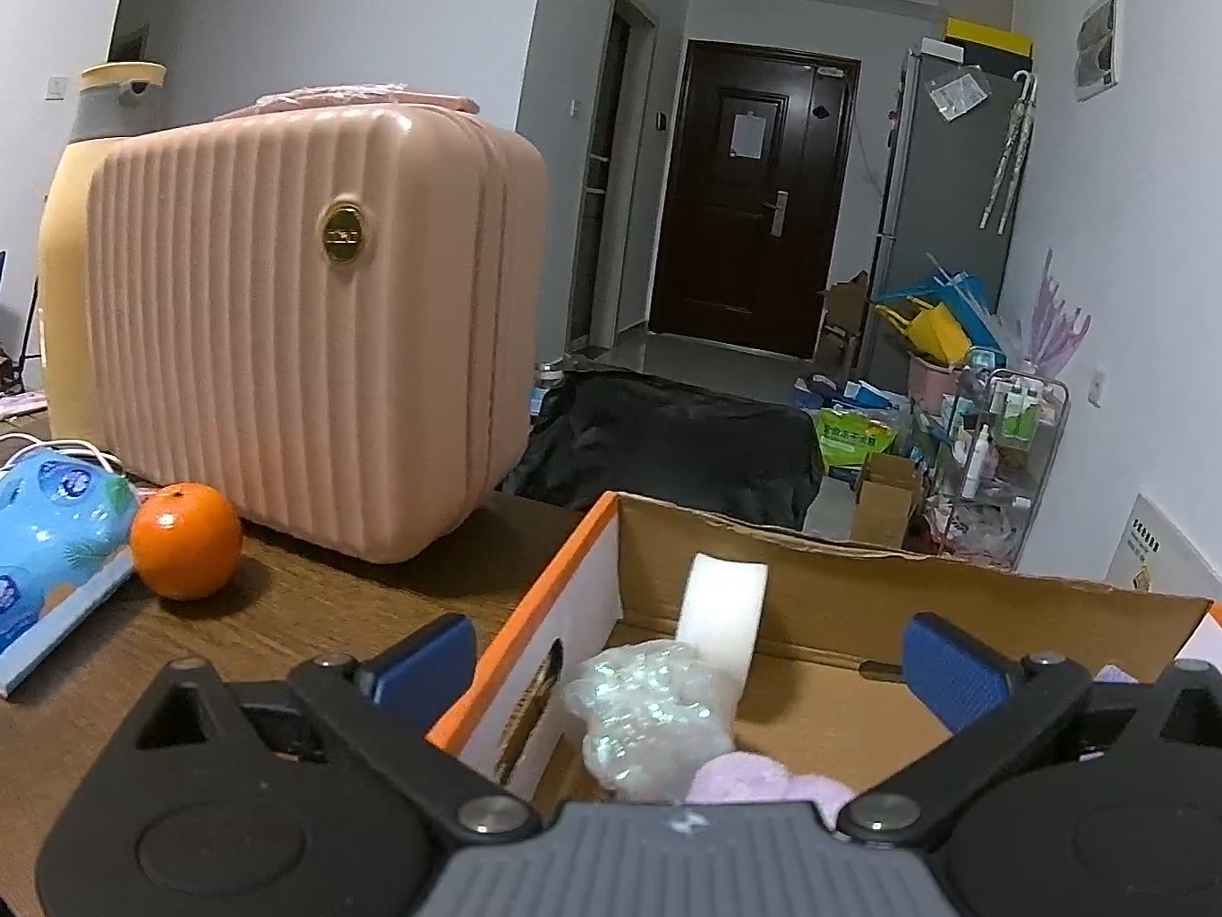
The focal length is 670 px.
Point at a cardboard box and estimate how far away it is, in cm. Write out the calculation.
Location: (891, 484)
Endpoints: (855, 495), (916, 506)
Span in the image = √((916 - 855)² + (506 - 495)²) = 62 px
True span ≈ 19.0 cm
Depth = focal length · true span / span in the image = 670 · 19.0 / 62 = 205.3 cm
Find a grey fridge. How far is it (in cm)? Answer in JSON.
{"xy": [941, 161], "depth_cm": 246.5}
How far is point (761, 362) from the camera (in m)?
4.453
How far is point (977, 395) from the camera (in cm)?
186.3
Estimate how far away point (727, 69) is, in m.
4.069
